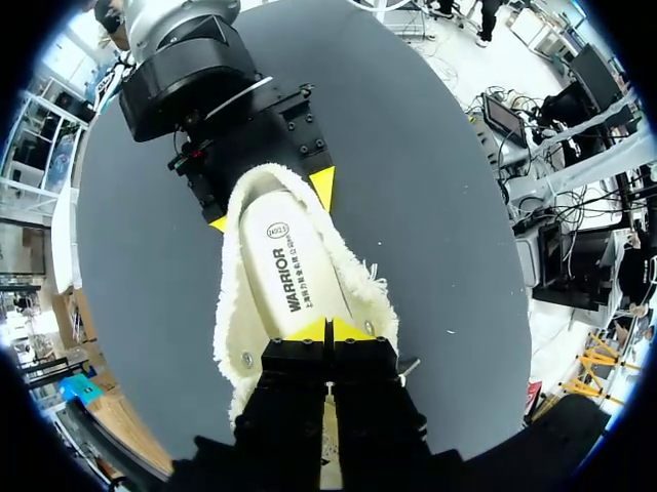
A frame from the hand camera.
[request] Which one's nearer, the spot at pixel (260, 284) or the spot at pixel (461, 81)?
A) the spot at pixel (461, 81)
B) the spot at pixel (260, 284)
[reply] B
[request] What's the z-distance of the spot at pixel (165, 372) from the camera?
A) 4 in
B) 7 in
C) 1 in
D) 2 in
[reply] B
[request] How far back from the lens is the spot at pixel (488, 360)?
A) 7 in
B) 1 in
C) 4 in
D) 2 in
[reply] A
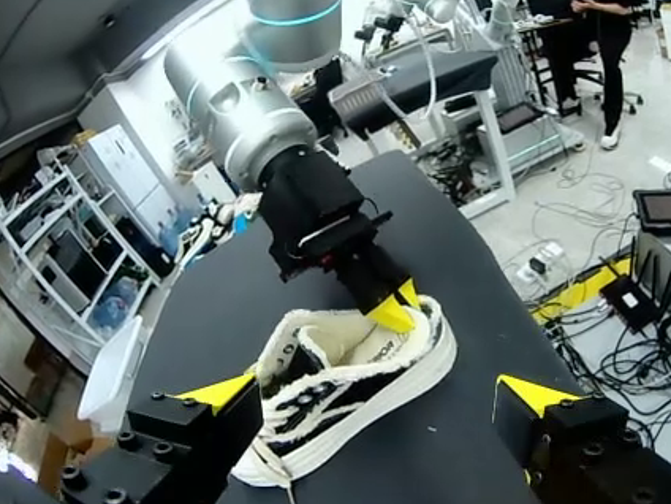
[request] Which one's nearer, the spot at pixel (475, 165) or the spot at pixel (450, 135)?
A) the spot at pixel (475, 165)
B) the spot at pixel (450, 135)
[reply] A
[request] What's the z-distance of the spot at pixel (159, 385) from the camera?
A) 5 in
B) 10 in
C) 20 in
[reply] C
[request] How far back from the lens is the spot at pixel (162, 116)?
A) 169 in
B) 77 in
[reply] A
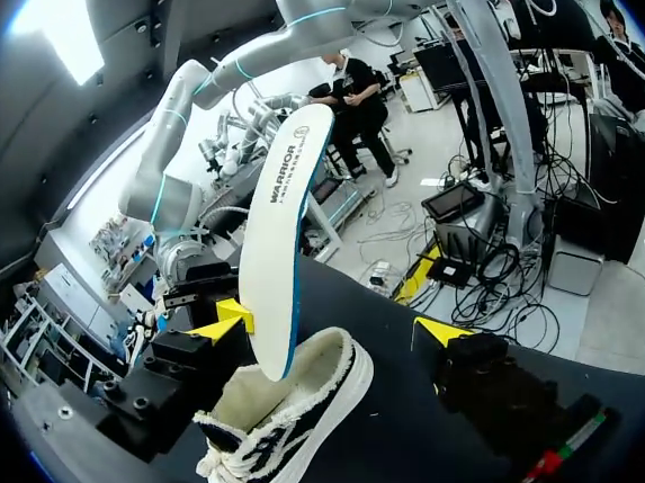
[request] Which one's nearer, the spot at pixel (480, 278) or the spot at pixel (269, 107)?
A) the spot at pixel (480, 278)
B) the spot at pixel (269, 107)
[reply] A
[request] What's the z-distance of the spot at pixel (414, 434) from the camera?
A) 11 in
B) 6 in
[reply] B
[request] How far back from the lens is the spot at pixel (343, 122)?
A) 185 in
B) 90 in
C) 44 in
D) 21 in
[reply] B
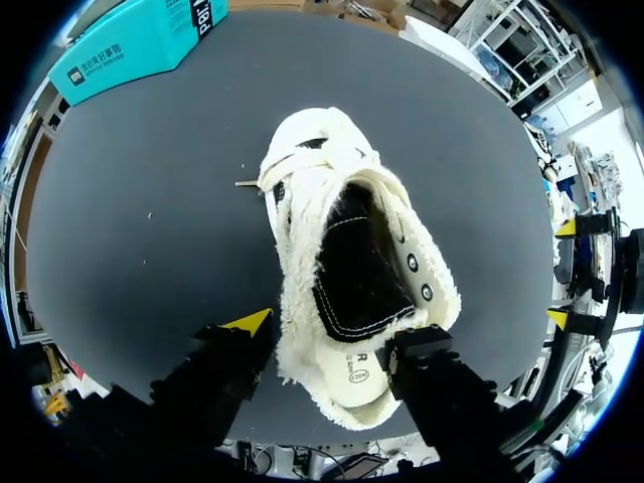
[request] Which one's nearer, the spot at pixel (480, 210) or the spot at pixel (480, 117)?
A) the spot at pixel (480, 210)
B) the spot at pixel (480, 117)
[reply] A
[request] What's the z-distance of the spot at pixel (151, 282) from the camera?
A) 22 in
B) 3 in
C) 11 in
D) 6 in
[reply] D
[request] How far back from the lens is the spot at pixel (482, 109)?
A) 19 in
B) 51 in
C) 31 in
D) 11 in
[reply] D
